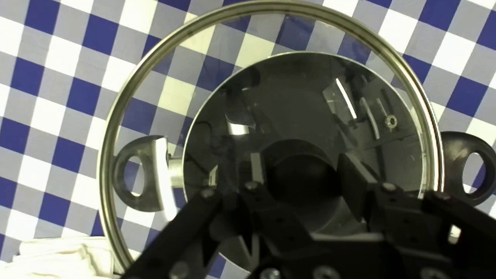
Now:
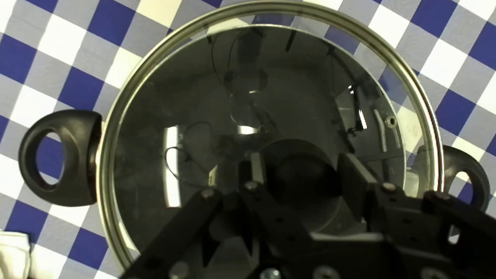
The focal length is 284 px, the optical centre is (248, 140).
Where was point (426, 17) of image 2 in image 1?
[433, 14]
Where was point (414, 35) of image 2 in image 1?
[423, 32]
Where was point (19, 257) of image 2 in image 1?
[105, 256]
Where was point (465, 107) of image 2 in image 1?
[478, 90]
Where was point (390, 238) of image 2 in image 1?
on the gripper
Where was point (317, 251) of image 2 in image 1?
on the gripper
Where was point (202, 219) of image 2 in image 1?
on the gripper
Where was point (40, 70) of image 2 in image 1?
[105, 102]
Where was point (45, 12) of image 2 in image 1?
[103, 54]
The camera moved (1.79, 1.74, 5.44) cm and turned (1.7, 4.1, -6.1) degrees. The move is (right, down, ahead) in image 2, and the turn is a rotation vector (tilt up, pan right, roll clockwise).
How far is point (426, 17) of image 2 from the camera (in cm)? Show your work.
Match in image 1: (433, 14)
Lens distortion: small
With the camera's turn undone = (433, 14) rotated by (-1.7, -4.1, 6.1) degrees = (414, 47)
Disparity in y = 47 − 17 = 30 px
Pixels from centre = 47 − 140 = -93 px
Depth = (focal length × move down − pixels from centre × move ahead) ÷ disparity = (284 × 1.74 − (-93) × 5.44) ÷ 30 = (494.16 − (-505.92)) ÷ 30 = 1000.08 ÷ 30 = 33.3 cm
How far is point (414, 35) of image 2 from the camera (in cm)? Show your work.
Match in image 1: (423, 32)
Lens distortion: small
With the camera's turn undone = (423, 32) rotated by (-1.7, -4.1, 6.1) degrees = (404, 63)
Disparity in y = 63 − 35 = 28 px
Pixels from centre = 63 − 140 = -77 px
Depth = (focal length × move down − pixels from centre × move ahead) ÷ disparity = (284 × 1.74 − (-77) × 5.44) ÷ 28 = (494.16 − (-418.88)) ÷ 28 = 913.04 ÷ 28 = 32.6 cm
